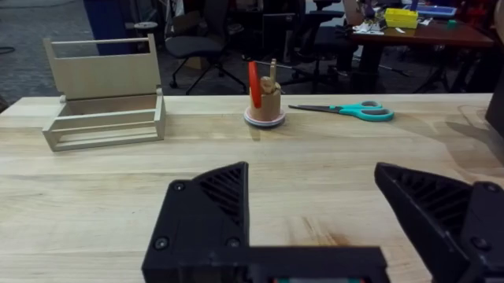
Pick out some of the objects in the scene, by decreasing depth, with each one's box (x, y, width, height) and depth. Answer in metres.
- black office chair: [166, 0, 80, 95], 2.352 m
- black office chair: [281, 0, 77, 94], 2.164 m
- blue tray: [403, 5, 54, 13], 1.790 m
- yellow plastic box: [385, 8, 33, 20], 1.572 m
- brown desk: [343, 0, 151, 91], 1.480 m
- teal scissors: [288, 101, 106, 21], 0.585 m
- wooden box: [43, 35, 122, 116], 0.566 m
- white round plate: [243, 107, 42, 20], 0.545 m
- wooden cup: [250, 77, 31, 45], 0.536 m

